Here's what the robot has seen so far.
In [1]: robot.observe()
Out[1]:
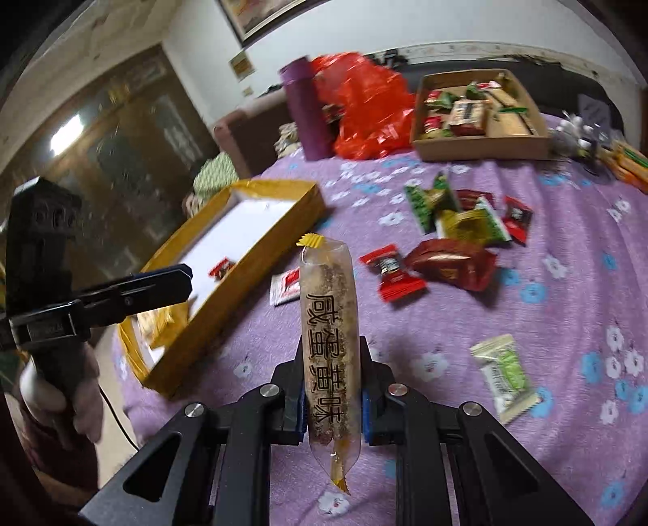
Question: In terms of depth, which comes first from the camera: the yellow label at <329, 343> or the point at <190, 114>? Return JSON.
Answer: {"value": "yellow label at <329, 343>"}

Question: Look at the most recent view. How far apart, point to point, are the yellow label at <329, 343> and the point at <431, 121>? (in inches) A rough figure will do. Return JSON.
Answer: {"value_in": 16}

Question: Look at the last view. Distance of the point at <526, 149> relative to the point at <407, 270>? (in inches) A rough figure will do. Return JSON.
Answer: {"value_in": 10}

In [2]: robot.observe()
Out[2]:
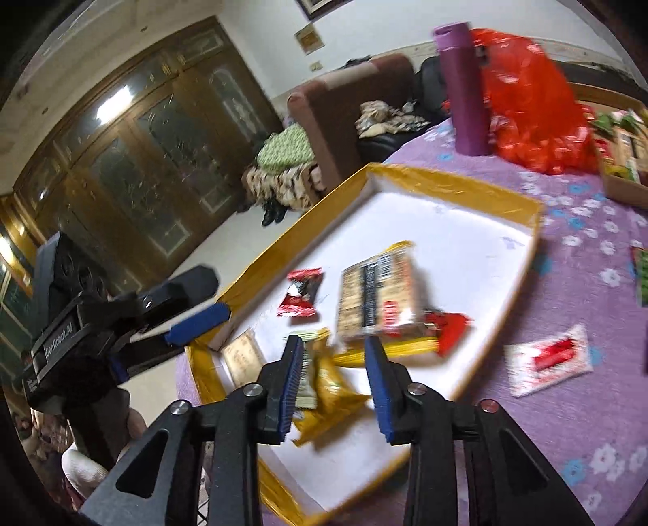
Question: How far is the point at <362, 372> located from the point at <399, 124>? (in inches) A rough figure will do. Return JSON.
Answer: {"value_in": 52}

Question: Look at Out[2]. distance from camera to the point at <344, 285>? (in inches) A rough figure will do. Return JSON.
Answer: {"value_in": 9}

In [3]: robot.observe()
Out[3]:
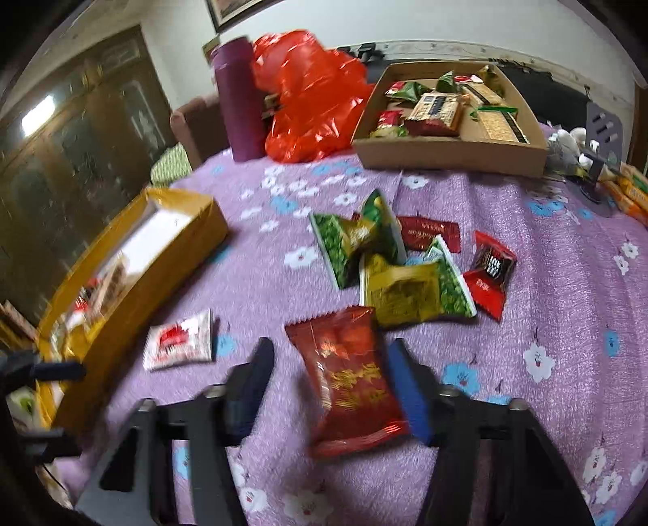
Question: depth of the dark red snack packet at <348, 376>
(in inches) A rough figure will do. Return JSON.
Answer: {"value_in": 4}

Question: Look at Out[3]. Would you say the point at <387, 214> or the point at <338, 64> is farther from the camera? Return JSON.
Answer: {"value": "point at <338, 64>"}

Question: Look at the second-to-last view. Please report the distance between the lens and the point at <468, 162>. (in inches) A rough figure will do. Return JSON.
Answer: {"value_in": 12}

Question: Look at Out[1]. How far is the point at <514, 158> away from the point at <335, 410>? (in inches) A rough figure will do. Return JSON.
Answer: {"value_in": 14}

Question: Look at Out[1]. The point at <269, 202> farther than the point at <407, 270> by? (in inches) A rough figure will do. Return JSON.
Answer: {"value_in": 8}

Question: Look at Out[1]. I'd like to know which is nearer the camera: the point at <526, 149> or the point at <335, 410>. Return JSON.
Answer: {"value": "point at <335, 410>"}

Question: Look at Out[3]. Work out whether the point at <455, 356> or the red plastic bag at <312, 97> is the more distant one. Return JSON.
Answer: {"value": "red plastic bag at <312, 97>"}

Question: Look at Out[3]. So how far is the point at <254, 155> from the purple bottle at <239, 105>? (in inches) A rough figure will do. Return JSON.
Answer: {"value_in": 4}

